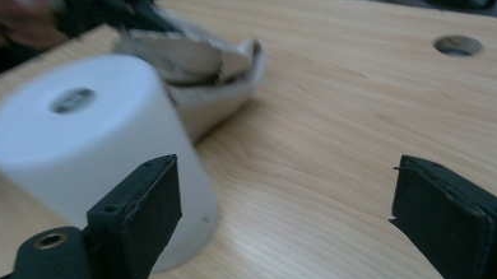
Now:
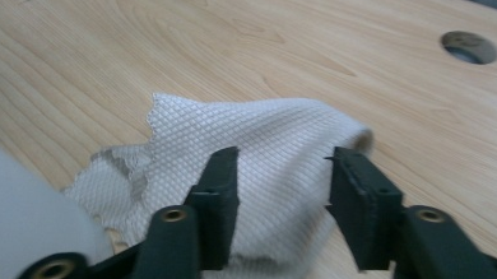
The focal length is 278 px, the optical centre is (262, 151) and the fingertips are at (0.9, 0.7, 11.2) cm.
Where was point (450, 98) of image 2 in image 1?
[443, 83]
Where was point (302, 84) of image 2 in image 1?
[328, 87]
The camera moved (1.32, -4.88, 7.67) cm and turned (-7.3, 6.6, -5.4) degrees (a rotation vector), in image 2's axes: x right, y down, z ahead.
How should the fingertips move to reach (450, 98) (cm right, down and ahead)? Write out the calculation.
In image 1: (443, 83)
Lens distortion: small
Corrected for the turn = (443, 83) rotated by (7.3, -6.6, 5.4) degrees = (413, 66)
Disparity in x = 413 - 450 = -37 px
Pixels from centre = 413 - 262 = 151 px
Depth = (focal length × move right - pixels from centre × move ahead) / disparity = (278 × 1.32 - 151 × 7.67) / (-37) = (366.96 - 1158.17) / (-37) = -791.21 / (-37) = 21.4 cm
Right of the camera ≈ 14.7 cm
Down from the camera ≈ -4.1 cm
From the fingertips = (right, down, depth) - fingertips = (14.7, -4.1, 21.4) - (0.9, 0.7, 11.2) = (13.8, -4.8, 10.2) cm
Between the fingers? no
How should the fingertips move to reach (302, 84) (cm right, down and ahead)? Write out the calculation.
In image 1: (328, 87)
Lens distortion: small
Corrected for the turn = (328, 87) rotated by (7.3, -6.6, 5.4) degrees = (304, 55)
Disparity in y = 55 - 84 = -29 px
Pixels from centre = 55 - 151 = -96 px
Depth = (focal length × move down - pixels from centre × move ahead) / disparity = (278 × (-4.88) - (-96) × 7.67) / (-29) = (-1356.64 - (-736.32)) / (-29) = -620.32 / (-29) = 21.4 cm
Right of the camera = (x - centre x) × depth / focal length = (302 - 262) × 21.4 / 278 = 3.1 cm
Down from the camera = (y - centre y) × depth / focal length = (84 - 151) × 21.4 / 278 = -5.2 cm
From the fingertips = (right, down, depth) - fingertips = (3.1, -5.2, 21.4) - (0.9, 0.7, 11.2) = (2.2, -5.9, 10.2) cm
Between the fingers? no
